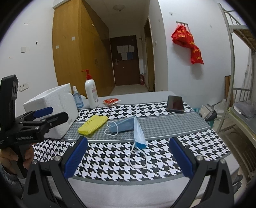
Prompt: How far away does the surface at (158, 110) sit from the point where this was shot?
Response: about 39.9 cm

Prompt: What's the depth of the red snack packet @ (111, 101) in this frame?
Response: about 47.9 cm

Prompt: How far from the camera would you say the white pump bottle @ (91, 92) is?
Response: about 44.6 cm

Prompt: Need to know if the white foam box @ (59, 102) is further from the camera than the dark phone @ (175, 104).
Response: no

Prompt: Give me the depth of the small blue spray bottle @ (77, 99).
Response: about 49.3 cm

